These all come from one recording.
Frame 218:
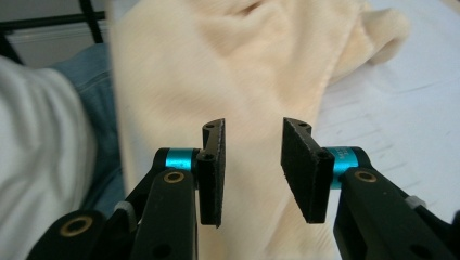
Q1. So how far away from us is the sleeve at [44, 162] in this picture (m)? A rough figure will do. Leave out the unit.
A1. 0.24

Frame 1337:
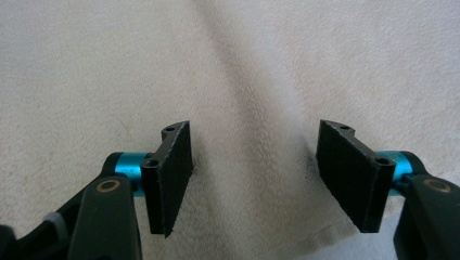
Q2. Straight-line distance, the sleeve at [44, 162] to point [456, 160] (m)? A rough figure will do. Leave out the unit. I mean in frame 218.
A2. 0.42

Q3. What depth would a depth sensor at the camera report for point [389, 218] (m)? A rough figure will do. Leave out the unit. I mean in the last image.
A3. 0.12

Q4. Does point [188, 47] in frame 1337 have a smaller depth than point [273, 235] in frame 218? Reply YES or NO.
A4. YES

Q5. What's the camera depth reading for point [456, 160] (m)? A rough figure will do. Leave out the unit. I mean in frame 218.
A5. 0.23

